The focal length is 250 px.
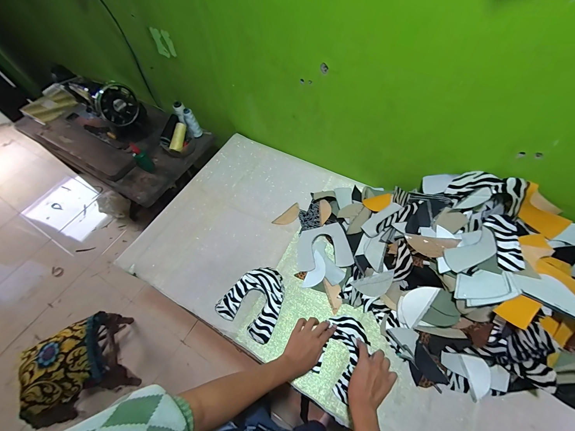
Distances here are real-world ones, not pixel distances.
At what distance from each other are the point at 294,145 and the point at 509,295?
0.700 meters

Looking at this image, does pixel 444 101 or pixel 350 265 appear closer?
pixel 444 101

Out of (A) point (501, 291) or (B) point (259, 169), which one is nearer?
(A) point (501, 291)

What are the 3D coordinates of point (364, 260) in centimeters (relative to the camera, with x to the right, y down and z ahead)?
(20.6, 12.0, 66.2)

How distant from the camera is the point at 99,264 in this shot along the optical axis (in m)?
1.553

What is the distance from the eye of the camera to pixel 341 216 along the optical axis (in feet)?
2.386

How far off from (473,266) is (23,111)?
1.730 meters

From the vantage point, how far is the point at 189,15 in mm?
688

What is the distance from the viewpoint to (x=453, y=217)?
56.5 cm

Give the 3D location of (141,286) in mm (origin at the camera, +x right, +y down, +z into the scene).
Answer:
(-853, 414, 1436)

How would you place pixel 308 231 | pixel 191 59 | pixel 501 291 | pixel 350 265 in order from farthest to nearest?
pixel 191 59
pixel 308 231
pixel 350 265
pixel 501 291

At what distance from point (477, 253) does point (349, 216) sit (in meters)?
0.306

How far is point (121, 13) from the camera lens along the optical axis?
0.746m

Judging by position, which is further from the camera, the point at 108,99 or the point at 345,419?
the point at 108,99

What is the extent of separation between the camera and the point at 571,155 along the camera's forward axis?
1.491 ft

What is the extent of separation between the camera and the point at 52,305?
135.3 cm

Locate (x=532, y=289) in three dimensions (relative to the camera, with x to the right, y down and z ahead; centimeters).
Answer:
(48.8, 14.7, 49.1)

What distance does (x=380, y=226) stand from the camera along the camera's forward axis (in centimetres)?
66.9

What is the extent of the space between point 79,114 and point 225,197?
29.94 inches

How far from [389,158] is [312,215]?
27.2 cm

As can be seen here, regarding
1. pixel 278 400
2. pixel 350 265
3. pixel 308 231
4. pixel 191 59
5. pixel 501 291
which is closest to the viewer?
pixel 501 291

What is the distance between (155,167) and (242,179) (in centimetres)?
36.1

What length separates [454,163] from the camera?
602mm
